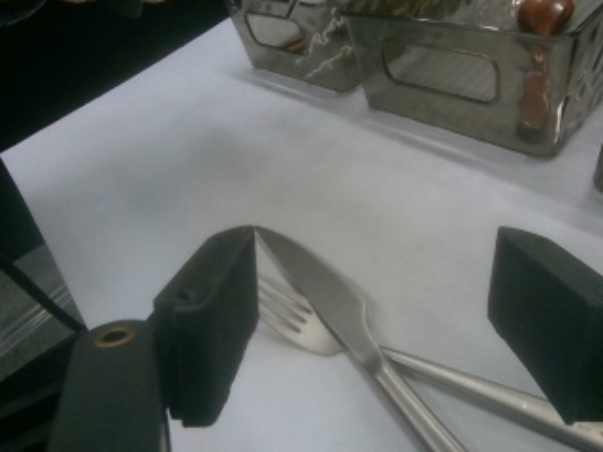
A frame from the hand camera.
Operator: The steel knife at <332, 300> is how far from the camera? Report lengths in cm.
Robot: 20.8cm
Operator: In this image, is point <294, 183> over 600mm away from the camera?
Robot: no
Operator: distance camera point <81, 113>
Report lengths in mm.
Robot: 498mm
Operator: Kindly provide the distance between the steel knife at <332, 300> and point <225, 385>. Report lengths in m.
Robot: 0.135m
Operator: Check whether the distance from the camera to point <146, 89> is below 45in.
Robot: yes
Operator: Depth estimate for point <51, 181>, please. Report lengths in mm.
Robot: 412mm
